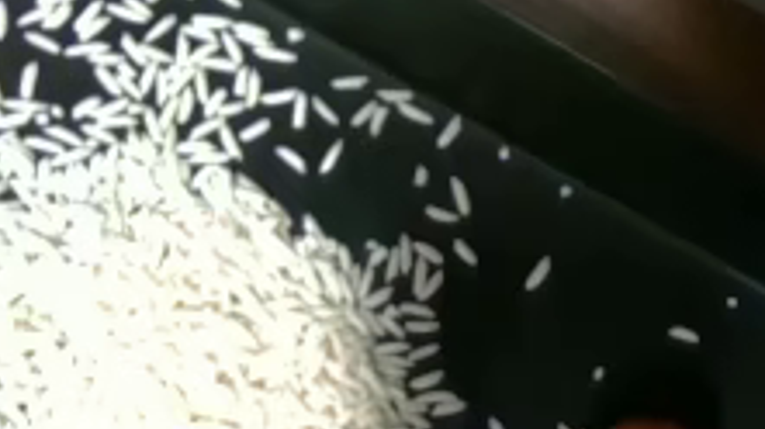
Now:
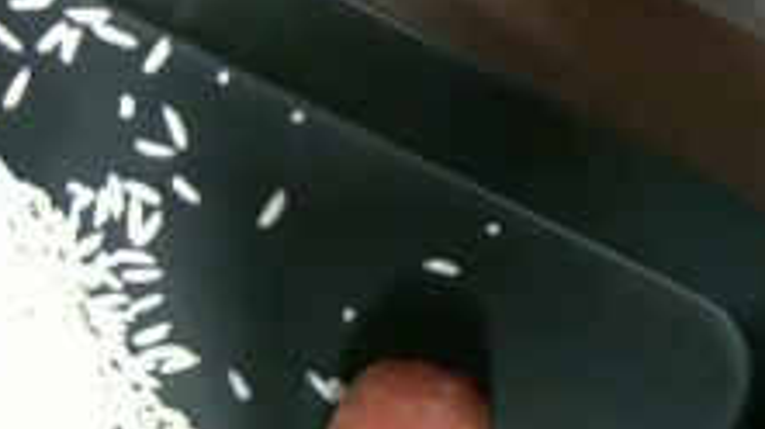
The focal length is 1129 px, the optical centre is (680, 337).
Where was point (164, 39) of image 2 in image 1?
[456, 118]
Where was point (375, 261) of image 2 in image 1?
[625, 325]
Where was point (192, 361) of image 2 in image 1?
[459, 407]
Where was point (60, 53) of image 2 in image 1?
[369, 128]
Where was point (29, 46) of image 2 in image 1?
[344, 121]
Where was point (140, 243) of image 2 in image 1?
[422, 298]
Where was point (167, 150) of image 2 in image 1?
[452, 216]
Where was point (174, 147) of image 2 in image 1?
[458, 213]
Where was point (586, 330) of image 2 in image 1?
out of view
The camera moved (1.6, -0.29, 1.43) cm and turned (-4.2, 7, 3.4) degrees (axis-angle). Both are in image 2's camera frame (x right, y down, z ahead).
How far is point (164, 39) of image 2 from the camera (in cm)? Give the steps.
Same point in image 1: (456, 118)
Lens distortion: small
With the camera's turn undone = (456, 118) rotated by (4.2, -7, -3.4) degrees = (287, 40)
Parallax in x = 287 - 164 = 123 px
Pixels from centre = 287 - 680 = -393 px
Depth = (focal length * move right - pixels from centre * move ahead) / parallax = (1129 * 1.6 - (-393) * 1.43) / 123 = (1806.4 - (-561.99)) / 123 = 2368.39 / 123 = 19.3 cm
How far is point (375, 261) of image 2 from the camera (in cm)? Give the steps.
Same point in image 1: (625, 325)
Lens distortion: small
With the camera's turn undone = (625, 325) rotated by (4.2, -7, -3.4) degrees = (482, 249)
Parallax in x = 482 - 375 = 107 px
Pixels from centre = 482 - 680 = -198 px
Depth = (focal length * move right - pixels from centre * move ahead) / parallax = (1129 * 1.6 - (-198) * 1.43) / 107 = (1806.4 - (-283.14)) / 107 = 2089.54 / 107 = 19.5 cm
